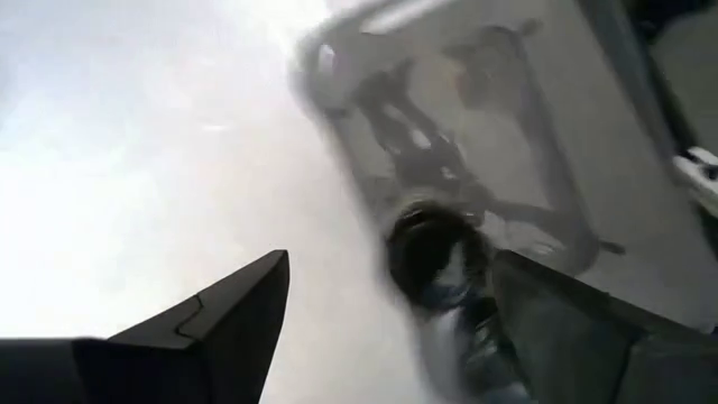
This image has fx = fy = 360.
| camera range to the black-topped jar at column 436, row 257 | 25.0 cm |
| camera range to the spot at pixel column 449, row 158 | 24.2 cm |
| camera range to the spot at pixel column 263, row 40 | 24.7 cm |
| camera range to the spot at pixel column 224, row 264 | 26.7 cm |
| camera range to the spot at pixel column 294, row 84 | 24.8 cm |
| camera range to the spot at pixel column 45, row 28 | 26.1 cm |
